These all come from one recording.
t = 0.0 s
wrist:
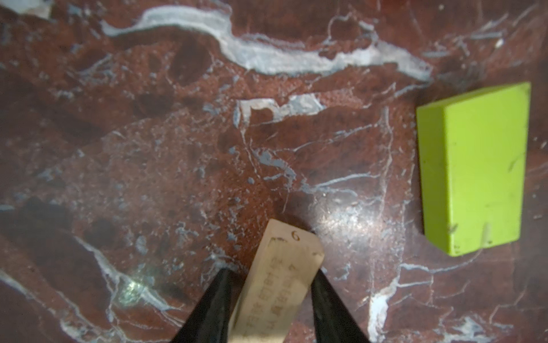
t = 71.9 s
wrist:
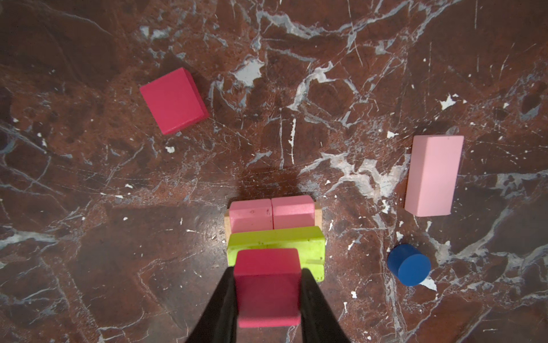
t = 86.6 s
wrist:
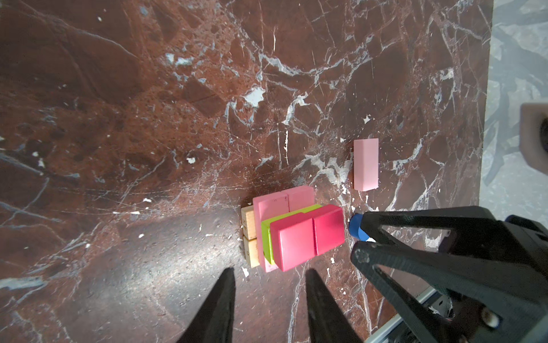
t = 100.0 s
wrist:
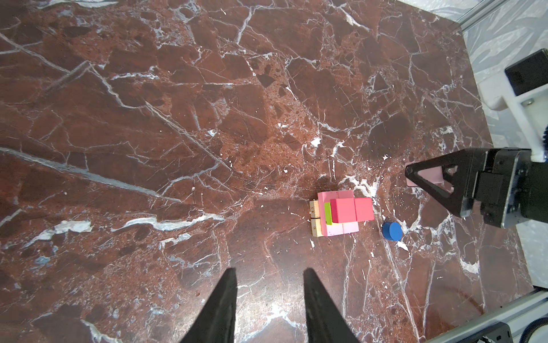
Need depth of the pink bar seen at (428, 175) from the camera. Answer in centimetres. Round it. 24 cm
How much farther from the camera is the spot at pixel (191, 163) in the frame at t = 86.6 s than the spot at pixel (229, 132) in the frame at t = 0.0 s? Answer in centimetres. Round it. 8 cm
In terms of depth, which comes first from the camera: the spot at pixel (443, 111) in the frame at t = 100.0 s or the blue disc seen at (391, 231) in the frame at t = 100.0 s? the blue disc seen at (391, 231) in the frame at t = 100.0 s
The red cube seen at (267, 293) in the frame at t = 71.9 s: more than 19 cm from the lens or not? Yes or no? no
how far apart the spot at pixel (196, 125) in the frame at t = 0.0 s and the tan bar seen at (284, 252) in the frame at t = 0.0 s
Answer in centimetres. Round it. 6 cm
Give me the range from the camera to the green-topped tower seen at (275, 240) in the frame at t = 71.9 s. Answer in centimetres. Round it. 12 cm
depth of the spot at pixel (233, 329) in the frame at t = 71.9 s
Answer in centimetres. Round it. 8 cm
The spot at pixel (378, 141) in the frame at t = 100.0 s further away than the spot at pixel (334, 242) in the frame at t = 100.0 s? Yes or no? yes
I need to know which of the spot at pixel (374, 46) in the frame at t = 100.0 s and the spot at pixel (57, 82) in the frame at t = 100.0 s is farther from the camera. the spot at pixel (374, 46) in the frame at t = 100.0 s
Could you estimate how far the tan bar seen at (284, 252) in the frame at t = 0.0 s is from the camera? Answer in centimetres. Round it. 8 cm
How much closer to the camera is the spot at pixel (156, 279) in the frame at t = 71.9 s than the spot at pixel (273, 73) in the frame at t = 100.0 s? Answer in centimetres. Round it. 17 cm
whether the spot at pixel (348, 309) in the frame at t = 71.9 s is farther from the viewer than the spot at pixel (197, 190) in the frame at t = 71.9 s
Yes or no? yes
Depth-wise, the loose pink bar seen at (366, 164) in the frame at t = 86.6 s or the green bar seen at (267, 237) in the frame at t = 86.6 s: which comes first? the green bar
